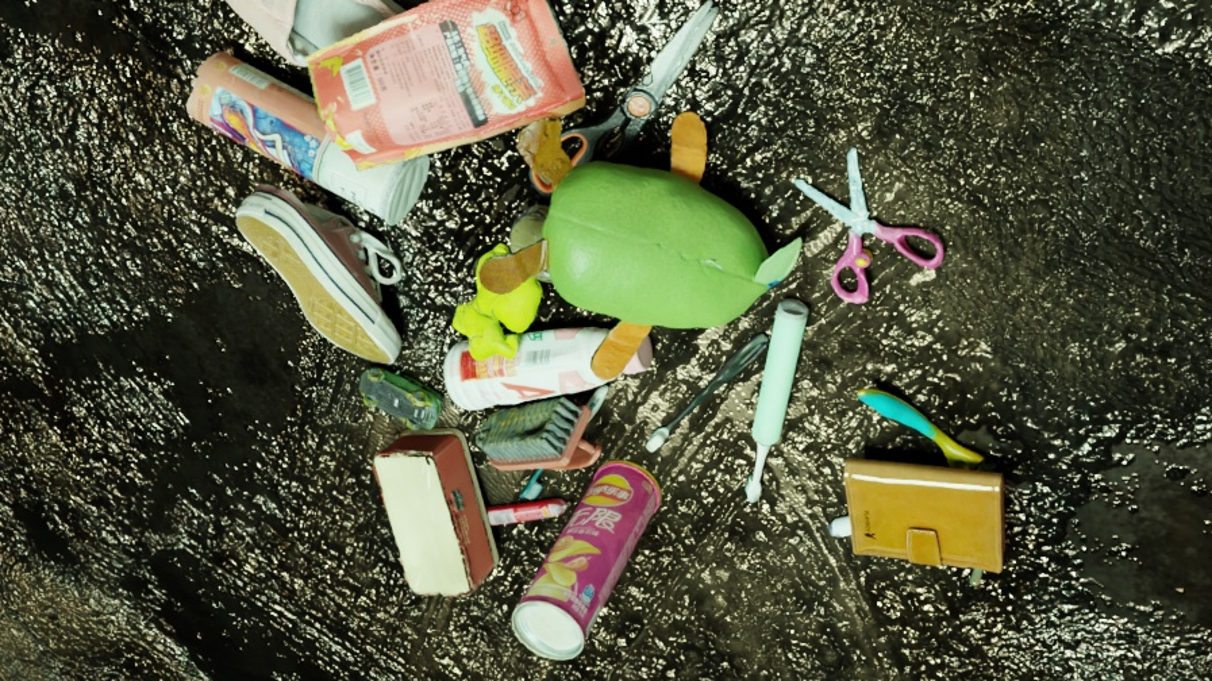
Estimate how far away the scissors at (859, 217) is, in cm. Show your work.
Edge pixels: (801, 179), (863, 304)
True size parallel to the image plane ≈ 11.0 cm
Apparent size = sqrt((863 - 801)^2 + (304 - 179)^2) = 140 px
Focal length ≈ 1240 px
Distance from the camera = focal length * true size / apparent size = 1240 * 11.0 / 140 = 97.4 cm
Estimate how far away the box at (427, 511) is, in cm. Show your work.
Edge pixels: (413, 432), (461, 594)
True size parallel to the image plane ≈ 17.8 cm
Apparent size = sqrt((461 - 413)^2 + (594 - 432)^2) = 169 px
Distance from the camera = focal length * true size / apparent size = 1240 * 17.8 / 169 = 130.6 cm
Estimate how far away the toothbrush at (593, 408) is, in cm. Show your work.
Edge pixels: (610, 387), (522, 501)
True size parallel to the image plane ≈ 14.4 cm
Apparent size = sqrt((610 - 522)^2 + (501 - 387)^2) = 144 px
Distance from the camera = focal length * true size / apparent size = 1240 * 14.4 / 144 = 124.0 cm
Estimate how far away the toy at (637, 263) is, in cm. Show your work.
Edge pixels: (539, 122), (705, 329)
True size parallel to the image plane ≈ 21.3 cm
Apparent size = sqrt((705 - 539)^2 + (329 - 122)^2) = 265 px
Distance from the camera = focal length * true size / apparent size = 1240 * 21.3 / 265 = 99.7 cm
